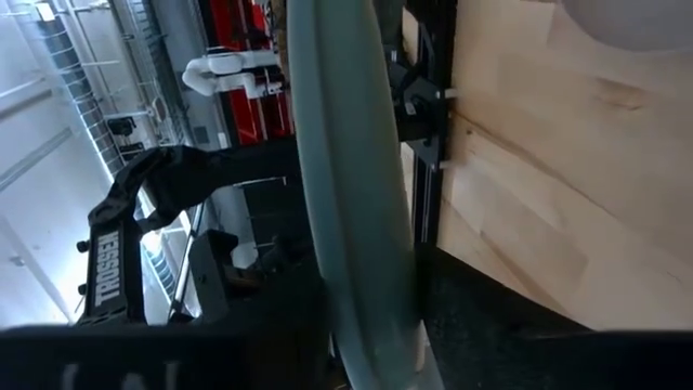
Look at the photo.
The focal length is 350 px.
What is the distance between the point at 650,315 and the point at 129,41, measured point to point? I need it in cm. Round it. 490 cm
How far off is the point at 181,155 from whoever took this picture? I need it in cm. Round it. It's about 44 cm away.
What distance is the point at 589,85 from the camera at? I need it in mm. It's about 264 mm away.
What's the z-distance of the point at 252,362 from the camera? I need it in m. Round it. I'd say 0.04 m.
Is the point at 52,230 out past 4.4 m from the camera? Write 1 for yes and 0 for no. 0
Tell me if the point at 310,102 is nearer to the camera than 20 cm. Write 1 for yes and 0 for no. 1
